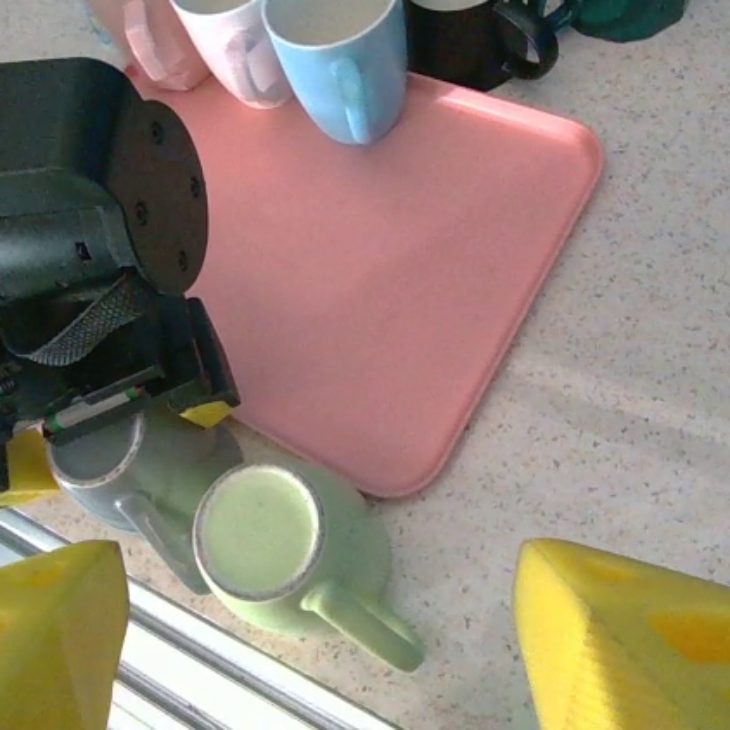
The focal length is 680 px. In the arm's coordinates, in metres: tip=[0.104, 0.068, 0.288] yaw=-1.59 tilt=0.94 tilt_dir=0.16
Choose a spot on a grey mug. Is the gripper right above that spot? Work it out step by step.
Grey mug: pixel (125, 462)
Where the gripper would land: (452, 629)
Gap right in the picture ~ -0.133 m
Gap up in the picture ~ 0.068 m
Picture right, in the arm's axes = (cos(yaw), sin(yaw)) = (cos(-1.59), sin(-1.59)) = (-0.019, -1.000)
Picture up, in the arm's axes = (-sin(yaw), cos(yaw)) = (1.000, -0.019)
Move = gap right * picture right + gap up * picture up = -0.133 * (-0.019, -1.000) + 0.068 * (1.000, -0.019) = (0.071, 0.132) m
New position = tip + move = (0.104, 0.068) + (0.071, 0.132) = (0.175, 0.200) m
Distance to move = sqrt(0.071**2 + 0.132**2) = 0.150 m
Lined up (within 0.02 m)? 0.150 >= 0.02, so no
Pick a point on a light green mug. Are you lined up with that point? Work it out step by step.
Light green mug: pixel (272, 540)
Where the gripper would land: (452, 629)
Gap right in the picture ~ -0.064 m
Gap up in the picture ~ 0.032 m
Picture right, in the arm's axes = (cos(yaw), sin(yaw)) = (cos(-1.59), sin(-1.59)) = (-0.019, -1.000)
Picture up, in the arm's axes = (-sin(yaw), cos(yaw)) = (1.000, -0.019)
Move = gap right * picture right + gap up * picture up = -0.064 * (-0.019, -1.000) + 0.032 * (1.000, -0.019) = (0.033, 0.063) m
New position = tip + move = (0.104, 0.068) + (0.033, 0.063) = (0.137, 0.131) m
Distance to move = sqrt(0.033**2 + 0.063**2) = 0.071 m
Lined up (within 0.02 m)? 0.071 >= 0.02, so no
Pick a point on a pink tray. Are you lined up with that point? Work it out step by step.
Pink tray: pixel (393, 246)
Where the gripper would land: (452, 629)
Gap right in the picture ~ -0.016 m
Gap up in the picture ~ 0.225 m
Picture right, in the arm's axes = (cos(yaw), sin(yaw)) = (cos(-1.59), sin(-1.59)) = (-0.019, -1.000)
Picture up, in the arm's axes = (-sin(yaw), cos(yaw)) = (1.000, -0.019)
Move = gap right * picture right + gap up * picture up = -0.016 * (-0.019, -1.000) + 0.225 * (1.000, -0.019) = (0.225, 0.012) m
New position = tip + move = (0.104, 0.068) + (0.225, 0.012) = (0.329, 0.080) m
Distance to move = sqrt(0.225**2 + 0.012**2) = 0.225 m
Lined up (within 0.02 m)? 0.225 >= 0.02, so no
